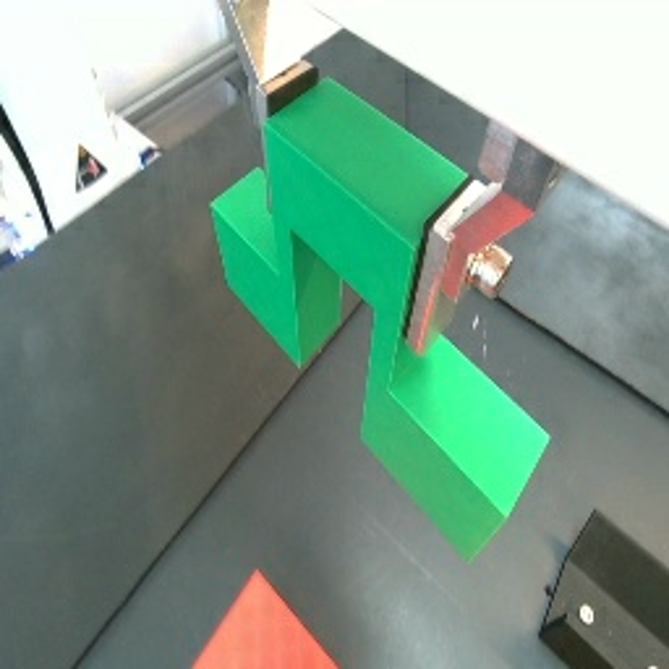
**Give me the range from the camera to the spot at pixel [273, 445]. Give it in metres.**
0.407 metres

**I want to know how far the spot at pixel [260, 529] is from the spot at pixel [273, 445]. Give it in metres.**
0.063 metres

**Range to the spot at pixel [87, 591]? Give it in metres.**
0.316 metres

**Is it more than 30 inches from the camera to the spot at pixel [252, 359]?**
no

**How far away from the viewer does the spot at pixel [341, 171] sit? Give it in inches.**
5.2 inches

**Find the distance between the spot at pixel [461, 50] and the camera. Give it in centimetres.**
7.0 centimetres

